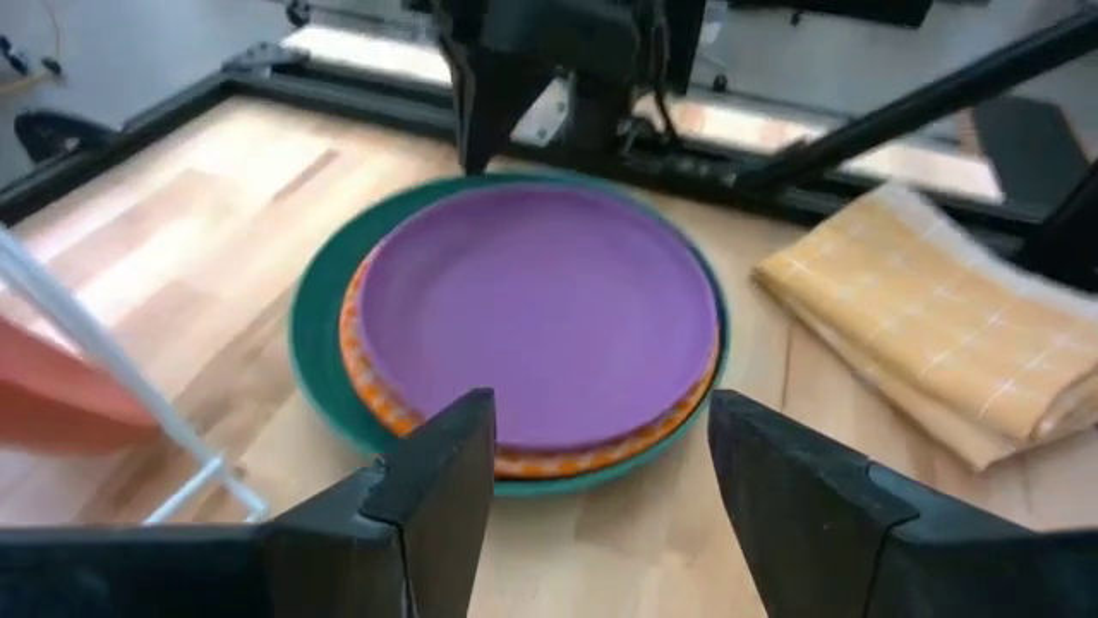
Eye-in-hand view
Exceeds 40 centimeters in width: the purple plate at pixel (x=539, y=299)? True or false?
false

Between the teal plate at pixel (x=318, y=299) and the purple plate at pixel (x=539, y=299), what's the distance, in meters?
about 0.128 meters

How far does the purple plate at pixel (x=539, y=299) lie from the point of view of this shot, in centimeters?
about 33.2 centimeters

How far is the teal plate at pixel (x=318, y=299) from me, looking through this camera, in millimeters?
about 319 millimeters

